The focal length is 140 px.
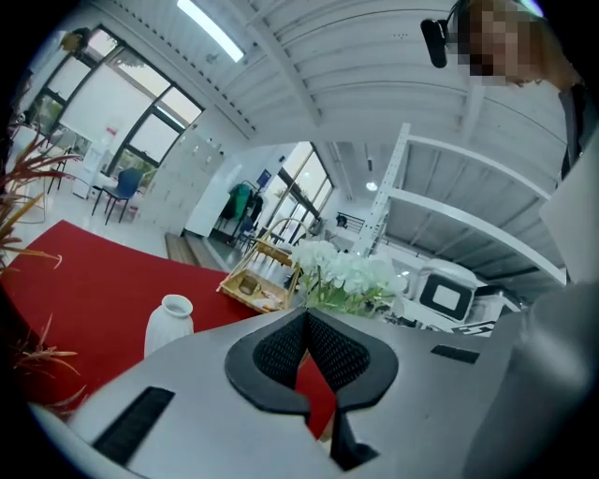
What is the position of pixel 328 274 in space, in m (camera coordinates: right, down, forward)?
(0.023, 0.035, 0.130)

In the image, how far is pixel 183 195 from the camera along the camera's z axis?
6.531ft

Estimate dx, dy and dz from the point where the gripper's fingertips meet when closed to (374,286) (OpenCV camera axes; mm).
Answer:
(60, -7, 13)

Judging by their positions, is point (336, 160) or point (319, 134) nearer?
point (319, 134)

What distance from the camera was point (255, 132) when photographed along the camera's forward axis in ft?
8.984

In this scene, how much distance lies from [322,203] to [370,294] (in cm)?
664.8

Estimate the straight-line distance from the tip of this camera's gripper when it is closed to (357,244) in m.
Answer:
0.494

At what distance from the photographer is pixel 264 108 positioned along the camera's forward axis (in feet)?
6.406

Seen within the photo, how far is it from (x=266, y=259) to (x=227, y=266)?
2.128 meters

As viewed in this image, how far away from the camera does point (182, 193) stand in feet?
6.465

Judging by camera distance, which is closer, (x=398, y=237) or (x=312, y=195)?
(x=398, y=237)

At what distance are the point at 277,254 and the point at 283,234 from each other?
4.863 meters

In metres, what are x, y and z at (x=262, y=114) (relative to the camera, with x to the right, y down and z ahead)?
(-0.787, -2.348, 2.129)

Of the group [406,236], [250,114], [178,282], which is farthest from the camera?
[250,114]

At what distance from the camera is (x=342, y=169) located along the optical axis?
5.560 meters

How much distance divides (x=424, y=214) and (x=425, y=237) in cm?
26.3

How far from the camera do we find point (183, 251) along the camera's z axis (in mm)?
1718

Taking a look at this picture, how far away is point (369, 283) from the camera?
122 mm

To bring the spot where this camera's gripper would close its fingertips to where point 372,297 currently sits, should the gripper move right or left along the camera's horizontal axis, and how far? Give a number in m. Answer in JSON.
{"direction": "right", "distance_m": 0.058}

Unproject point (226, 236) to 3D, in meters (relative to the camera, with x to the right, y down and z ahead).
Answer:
(-1.753, -0.041, 2.992)

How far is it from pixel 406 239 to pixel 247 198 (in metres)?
3.093

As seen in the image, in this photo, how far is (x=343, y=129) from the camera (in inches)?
64.81

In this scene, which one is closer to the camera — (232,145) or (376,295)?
(376,295)

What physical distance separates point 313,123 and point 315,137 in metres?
0.208

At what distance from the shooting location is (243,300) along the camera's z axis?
368mm

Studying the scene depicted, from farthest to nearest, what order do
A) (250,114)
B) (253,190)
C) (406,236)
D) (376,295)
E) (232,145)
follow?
(253,190)
(232,145)
(250,114)
(406,236)
(376,295)

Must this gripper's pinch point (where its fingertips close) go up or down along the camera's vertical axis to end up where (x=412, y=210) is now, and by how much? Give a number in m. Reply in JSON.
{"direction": "up", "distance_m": 0.188}
